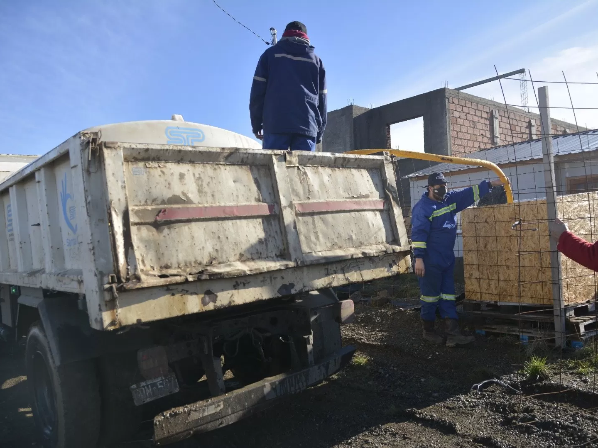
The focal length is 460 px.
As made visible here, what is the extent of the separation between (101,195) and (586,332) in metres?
4.95

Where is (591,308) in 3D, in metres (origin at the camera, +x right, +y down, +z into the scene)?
(3.35, 0.97, 5.19)

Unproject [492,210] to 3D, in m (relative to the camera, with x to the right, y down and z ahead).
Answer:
(2.29, -0.16, 5.39)

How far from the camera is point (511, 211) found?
17.1 ft

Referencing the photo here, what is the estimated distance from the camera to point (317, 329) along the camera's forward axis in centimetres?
380

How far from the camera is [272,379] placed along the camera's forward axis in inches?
129

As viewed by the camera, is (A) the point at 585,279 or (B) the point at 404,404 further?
(A) the point at 585,279

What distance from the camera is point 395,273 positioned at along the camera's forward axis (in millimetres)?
3864

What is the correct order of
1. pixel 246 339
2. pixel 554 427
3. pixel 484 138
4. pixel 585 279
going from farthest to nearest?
pixel 484 138 > pixel 585 279 > pixel 246 339 > pixel 554 427

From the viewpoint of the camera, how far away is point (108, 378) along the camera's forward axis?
3171 millimetres

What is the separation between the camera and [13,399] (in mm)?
5094

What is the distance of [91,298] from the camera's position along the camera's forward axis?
257cm

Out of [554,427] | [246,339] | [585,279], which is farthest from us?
[585,279]

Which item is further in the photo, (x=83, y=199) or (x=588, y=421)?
(x=588, y=421)

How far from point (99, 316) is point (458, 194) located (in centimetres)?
432

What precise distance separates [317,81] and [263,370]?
274cm

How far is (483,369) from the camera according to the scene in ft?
14.3

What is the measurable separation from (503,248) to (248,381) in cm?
331

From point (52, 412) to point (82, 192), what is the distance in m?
1.92

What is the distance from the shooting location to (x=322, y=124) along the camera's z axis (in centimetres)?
463

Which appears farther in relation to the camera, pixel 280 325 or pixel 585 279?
pixel 585 279

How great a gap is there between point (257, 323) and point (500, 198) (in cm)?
475

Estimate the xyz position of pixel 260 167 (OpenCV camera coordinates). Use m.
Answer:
(-0.28, -0.41, 3.38)
